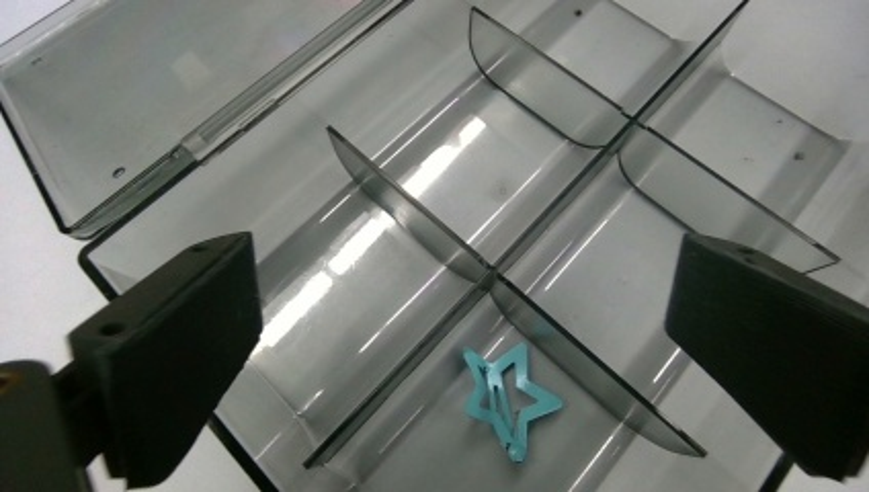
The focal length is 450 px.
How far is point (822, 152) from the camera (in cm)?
14.6
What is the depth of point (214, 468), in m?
0.12
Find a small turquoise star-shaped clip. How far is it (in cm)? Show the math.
Location: (497, 415)
Opposite edges: (466, 349), (535, 419)
Span in pixels = √((535 − 466)² + (419 − 349)²) = 98 px
True span ≈ 2.5 cm
Depth = focal length × true span ÷ span in pixels = 450 × 2.5 ÷ 98 = 11.5 cm
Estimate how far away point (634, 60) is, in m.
0.16
